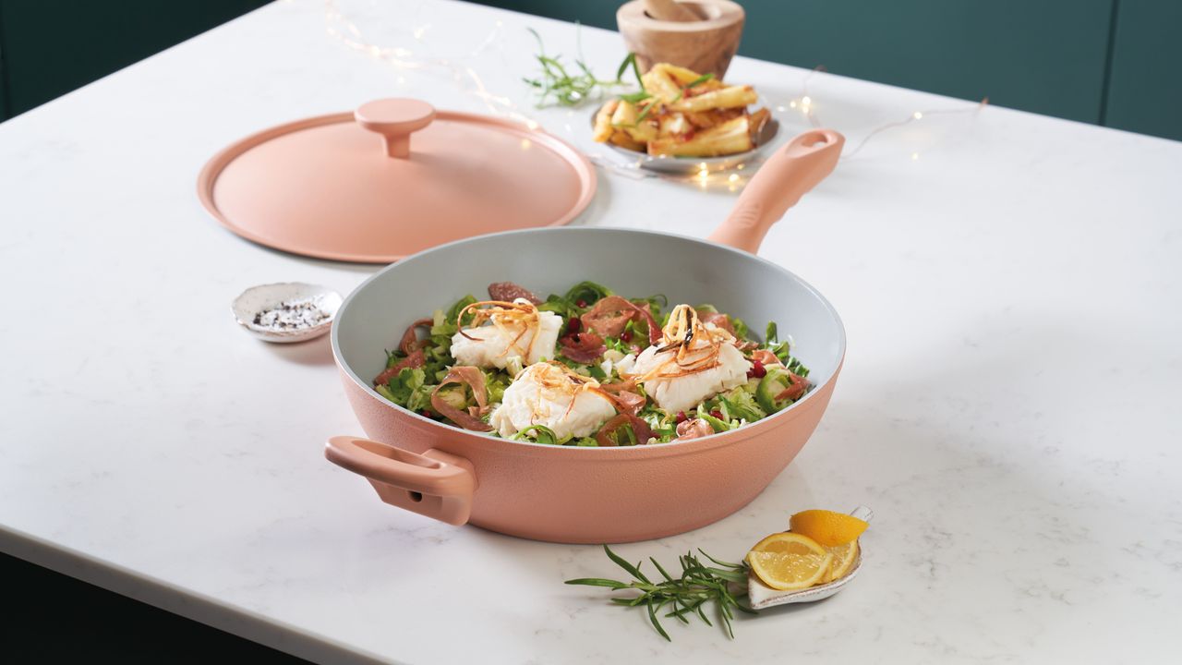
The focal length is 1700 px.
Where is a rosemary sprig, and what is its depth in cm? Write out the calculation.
Location: (680, 590)
Edge pixels: (566, 581), (743, 593)
Span in the image = sqrt((743 - 566)^2 + (593 - 581)^2) = 177 px
Actual span ≈ 9.1 cm
Distance = focal length * actual span / span in the image = 1700 * 9.1 / 177 = 87.4 cm
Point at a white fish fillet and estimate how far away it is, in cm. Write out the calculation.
Location: (549, 405)
Edge pixels: (501, 401), (615, 408)
Span in the image = sqrt((615 - 501)^2 + (408 - 401)^2) = 114 px
Actual span ≈ 6.1 cm
Distance = focal length * actual span / span in the image = 1700 * 6.1 / 114 = 91.0 cm
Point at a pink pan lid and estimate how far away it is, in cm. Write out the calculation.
Location: (392, 181)
Edge pixels: (198, 192), (591, 171)
Span in the image = sqrt((591 - 198)^2 + (192 - 171)^2) = 394 px
Actual span ≈ 29.1 cm
Distance = focal length * actual span / span in the image = 1700 * 29.1 / 394 = 125.6 cm
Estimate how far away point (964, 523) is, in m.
0.937
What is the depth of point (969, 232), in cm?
128.0
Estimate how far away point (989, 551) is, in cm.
91.5
